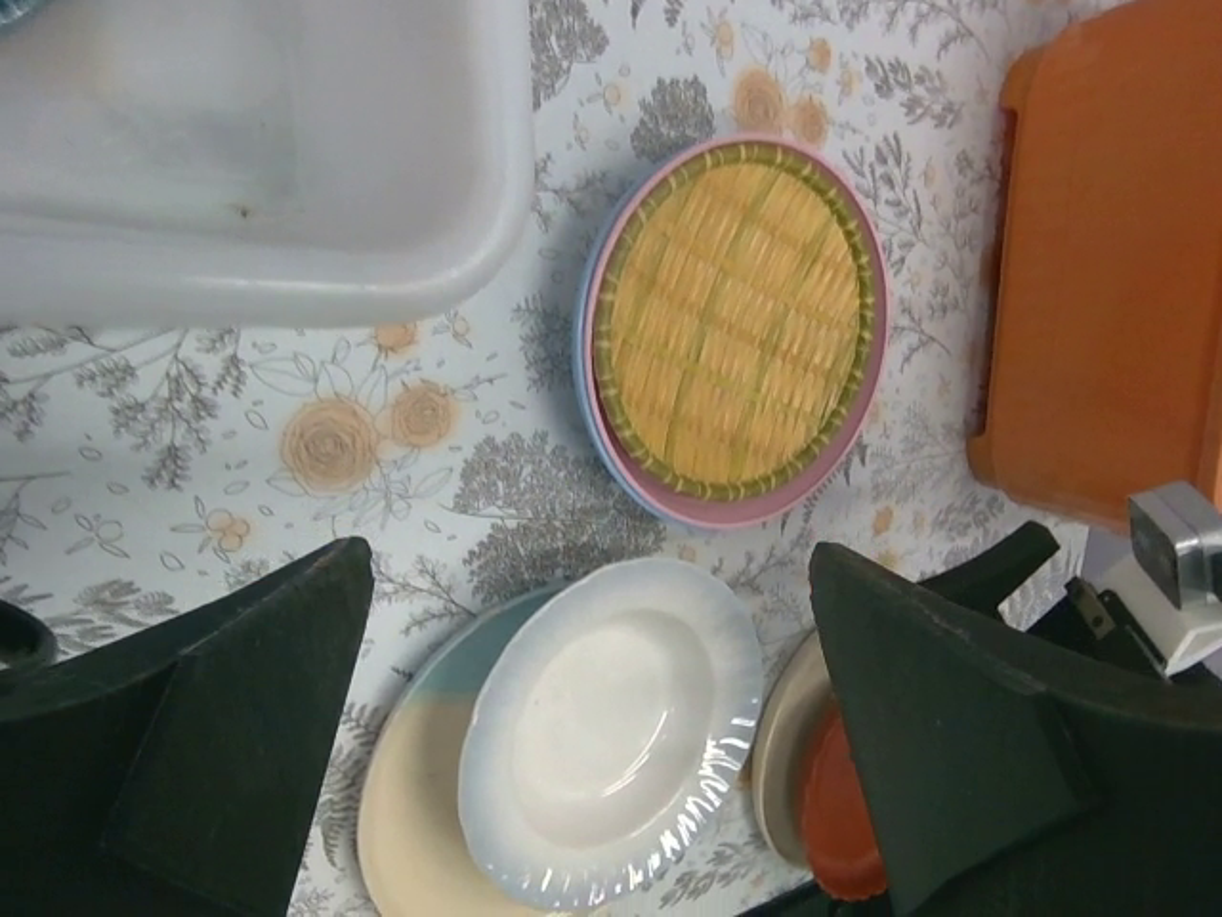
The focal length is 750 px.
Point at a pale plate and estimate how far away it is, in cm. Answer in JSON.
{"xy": [799, 698], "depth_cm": 50.2}
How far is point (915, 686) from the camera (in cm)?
10.1
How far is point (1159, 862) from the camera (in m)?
0.061
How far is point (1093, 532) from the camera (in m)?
0.729
